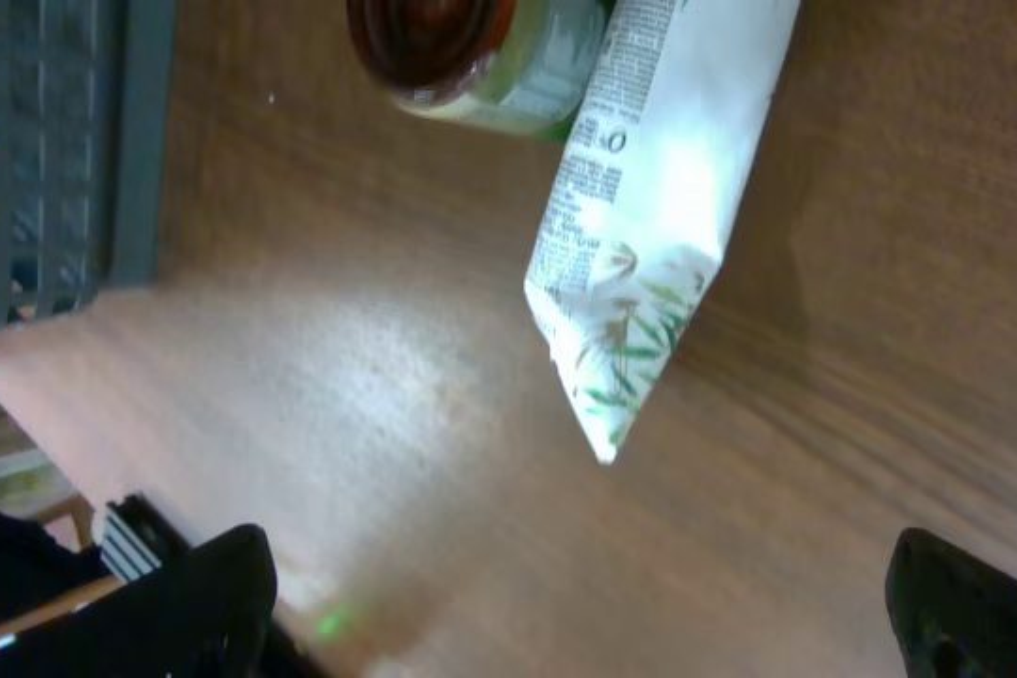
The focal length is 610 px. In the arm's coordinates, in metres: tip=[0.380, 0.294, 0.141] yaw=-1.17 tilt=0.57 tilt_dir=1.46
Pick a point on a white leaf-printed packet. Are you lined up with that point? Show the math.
White leaf-printed packet: at (675, 112)
Where the gripper would land: (776, 377)
Offset right in the image ~ -0.024 m
Offset up in the image ~ 0.086 m
Image right, in the arm's axes = (cos(yaw), sin(yaw)) = (cos(-1.17), sin(-1.17)) = (0.390, -0.921)
Image up, in the arm's axes = (-sin(yaw), cos(yaw)) = (0.921, 0.390)
Move = offset right * image right + offset up * image up = -0.024 * (0.390, -0.921) + 0.086 * (0.921, 0.390) = (0.070, 0.056) m
New position = tip + move = (0.380, 0.294) + (0.070, 0.056) = (0.450, 0.350) m
Length of the move = sqrt(0.070**2 + 0.056**2) = 0.090 m
Lined up (within 0.02 m)? 0.090 >= 0.02, so no
